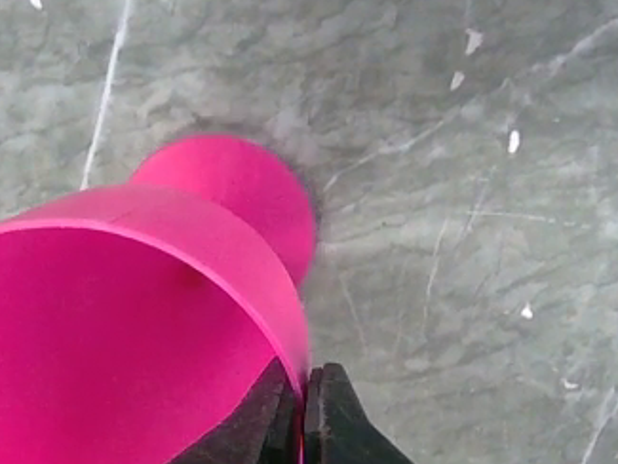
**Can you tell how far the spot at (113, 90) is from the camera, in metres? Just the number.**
0.293

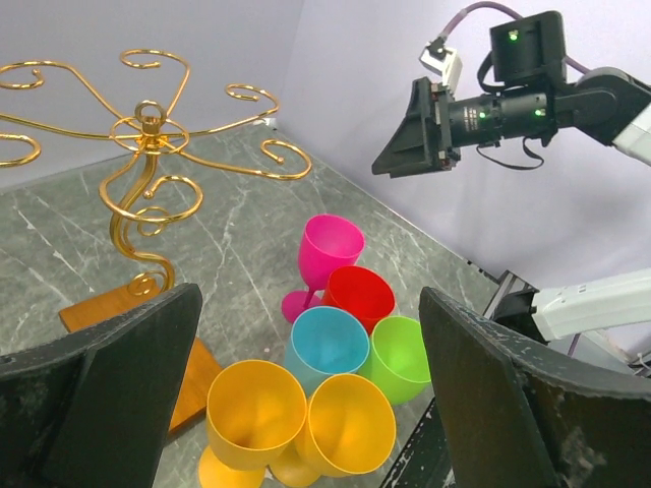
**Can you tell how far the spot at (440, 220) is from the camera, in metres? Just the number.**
0.922

